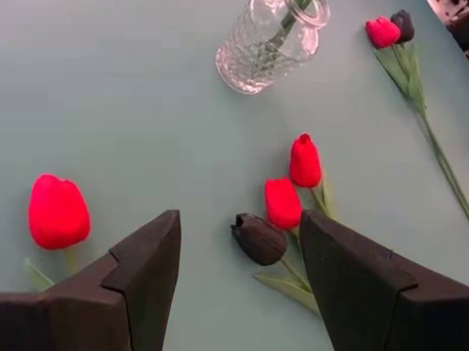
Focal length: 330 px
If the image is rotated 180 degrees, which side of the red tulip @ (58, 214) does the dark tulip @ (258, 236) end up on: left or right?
left
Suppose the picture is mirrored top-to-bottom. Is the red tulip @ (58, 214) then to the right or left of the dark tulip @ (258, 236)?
left
